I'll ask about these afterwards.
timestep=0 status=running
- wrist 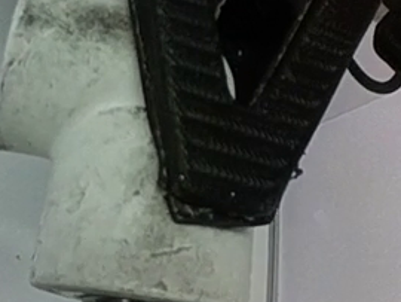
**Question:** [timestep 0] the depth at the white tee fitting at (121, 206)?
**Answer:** 7.4 cm

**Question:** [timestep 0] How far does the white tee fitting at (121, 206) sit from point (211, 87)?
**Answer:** 2.2 cm

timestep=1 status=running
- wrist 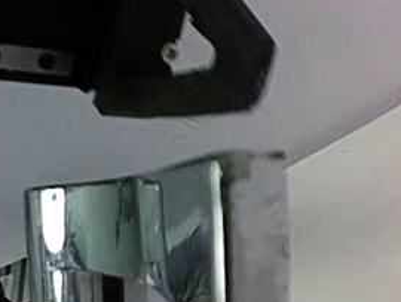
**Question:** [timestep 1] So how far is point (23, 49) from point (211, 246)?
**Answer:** 11.1 cm

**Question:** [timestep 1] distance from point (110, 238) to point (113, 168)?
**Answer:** 59.8 cm

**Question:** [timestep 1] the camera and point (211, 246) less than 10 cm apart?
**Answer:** yes

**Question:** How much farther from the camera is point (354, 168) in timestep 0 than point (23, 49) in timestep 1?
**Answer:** 58.9 cm

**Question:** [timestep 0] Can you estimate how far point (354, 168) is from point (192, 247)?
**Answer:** 71.1 cm

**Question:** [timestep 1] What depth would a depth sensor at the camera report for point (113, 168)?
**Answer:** 66.3 cm

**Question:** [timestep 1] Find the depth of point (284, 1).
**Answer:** 62.2 cm

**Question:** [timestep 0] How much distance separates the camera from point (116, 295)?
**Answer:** 7.4 cm

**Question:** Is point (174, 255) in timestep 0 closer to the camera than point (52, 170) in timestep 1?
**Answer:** yes

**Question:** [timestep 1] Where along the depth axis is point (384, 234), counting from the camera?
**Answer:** 52.0 cm

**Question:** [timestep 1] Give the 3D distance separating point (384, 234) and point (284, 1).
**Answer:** 30.6 cm

